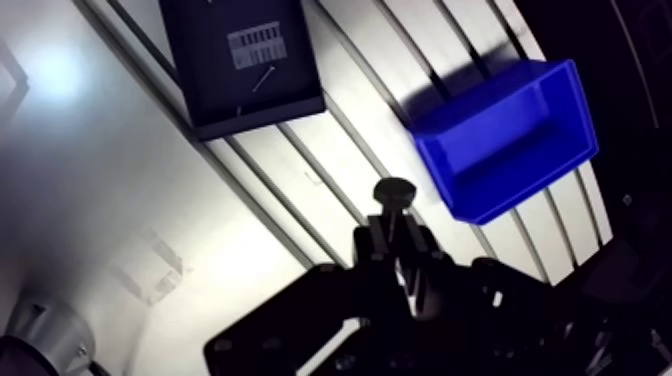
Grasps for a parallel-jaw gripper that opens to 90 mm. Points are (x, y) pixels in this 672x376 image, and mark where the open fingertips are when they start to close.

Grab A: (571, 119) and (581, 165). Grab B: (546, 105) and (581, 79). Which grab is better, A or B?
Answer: B

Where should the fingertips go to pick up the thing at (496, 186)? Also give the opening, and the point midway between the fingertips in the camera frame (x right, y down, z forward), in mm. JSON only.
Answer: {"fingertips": [[491, 64], [510, 111]], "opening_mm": 50, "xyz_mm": [168, -97, 322]}

